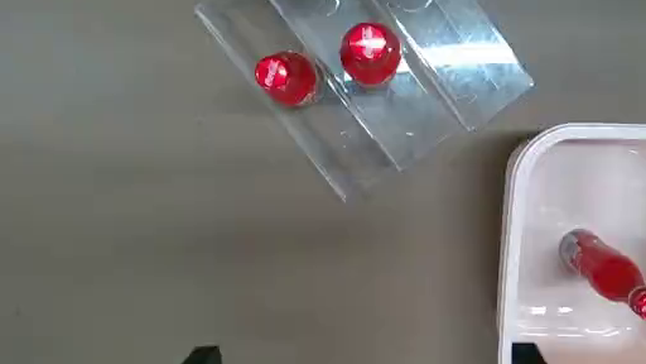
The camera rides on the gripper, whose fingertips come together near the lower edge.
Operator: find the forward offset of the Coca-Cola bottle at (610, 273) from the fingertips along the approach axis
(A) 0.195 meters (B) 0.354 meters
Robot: B
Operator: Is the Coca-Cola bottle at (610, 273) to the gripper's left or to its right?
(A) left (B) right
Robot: B
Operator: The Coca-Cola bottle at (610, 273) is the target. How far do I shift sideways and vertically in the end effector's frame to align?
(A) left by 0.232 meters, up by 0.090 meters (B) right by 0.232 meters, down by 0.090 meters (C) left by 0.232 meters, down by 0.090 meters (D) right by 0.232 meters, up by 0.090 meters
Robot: B
